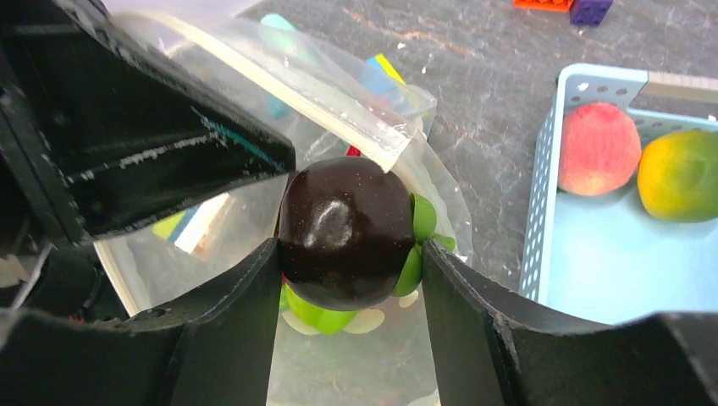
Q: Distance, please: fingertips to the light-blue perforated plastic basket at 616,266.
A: 27.5 centimeters
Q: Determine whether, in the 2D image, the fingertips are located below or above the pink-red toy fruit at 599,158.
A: Below
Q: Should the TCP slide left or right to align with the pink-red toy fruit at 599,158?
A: Right
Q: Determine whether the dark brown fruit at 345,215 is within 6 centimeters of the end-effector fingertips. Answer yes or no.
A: Yes
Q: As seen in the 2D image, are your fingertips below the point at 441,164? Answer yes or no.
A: Yes
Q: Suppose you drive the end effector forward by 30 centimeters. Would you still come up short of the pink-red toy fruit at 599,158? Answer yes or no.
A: No
